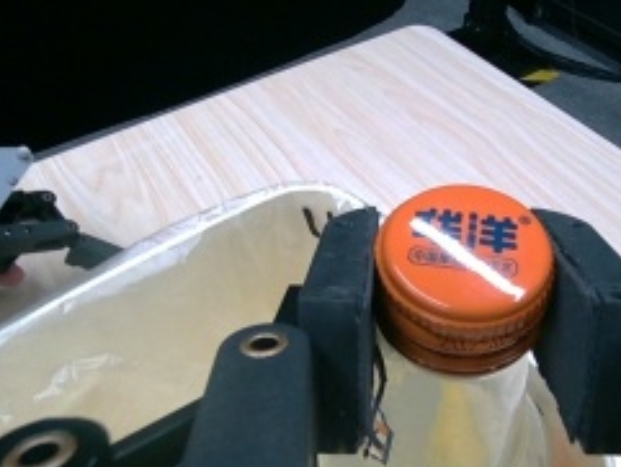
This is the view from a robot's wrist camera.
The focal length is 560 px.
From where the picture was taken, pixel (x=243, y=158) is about 45.5 cm away.
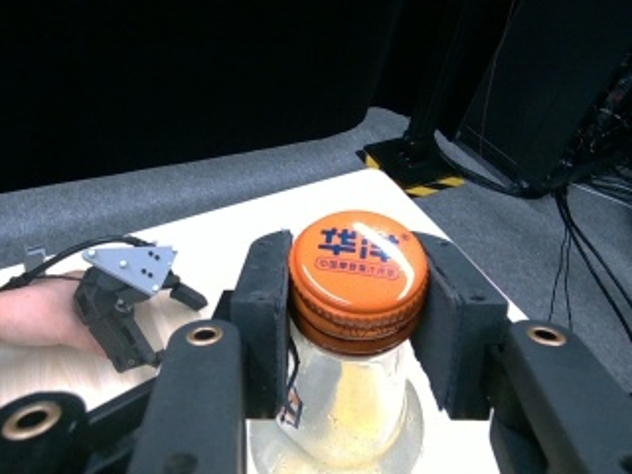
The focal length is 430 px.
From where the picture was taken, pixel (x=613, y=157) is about 189.2 cm away.
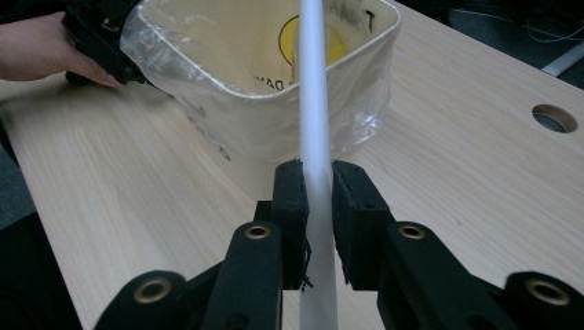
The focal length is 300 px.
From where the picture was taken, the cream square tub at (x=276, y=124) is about 18.4 cm away.
